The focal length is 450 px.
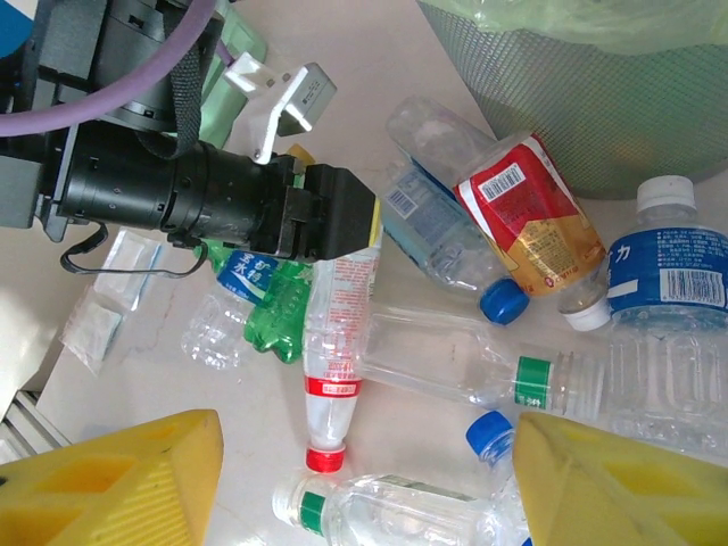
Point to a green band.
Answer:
(532, 382)

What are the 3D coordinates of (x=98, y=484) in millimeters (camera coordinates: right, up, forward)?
(-43, -35, 73)

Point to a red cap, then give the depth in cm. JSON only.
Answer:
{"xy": [324, 458], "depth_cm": 34.4}

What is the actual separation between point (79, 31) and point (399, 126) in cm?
26.5

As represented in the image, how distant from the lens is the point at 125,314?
59.3 cm

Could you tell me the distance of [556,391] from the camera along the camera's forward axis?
0.886 feet

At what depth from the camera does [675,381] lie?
0.796 feet

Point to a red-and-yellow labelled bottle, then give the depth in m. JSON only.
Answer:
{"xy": [529, 222], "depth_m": 0.262}

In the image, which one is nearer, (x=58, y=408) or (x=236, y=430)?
(x=236, y=430)

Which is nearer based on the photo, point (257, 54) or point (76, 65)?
point (76, 65)

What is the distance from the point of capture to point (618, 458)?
0.233 ft

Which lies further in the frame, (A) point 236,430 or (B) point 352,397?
(A) point 236,430

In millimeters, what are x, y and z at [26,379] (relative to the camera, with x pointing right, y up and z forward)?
(-512, -162, 675)

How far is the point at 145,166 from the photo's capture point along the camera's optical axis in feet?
0.722

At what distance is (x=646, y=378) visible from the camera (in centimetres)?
25.0

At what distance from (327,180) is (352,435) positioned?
0.700 feet

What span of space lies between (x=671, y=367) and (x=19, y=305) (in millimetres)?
782

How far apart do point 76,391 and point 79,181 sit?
505mm

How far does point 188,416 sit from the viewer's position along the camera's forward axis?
8.6 cm

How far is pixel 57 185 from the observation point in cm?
20.0
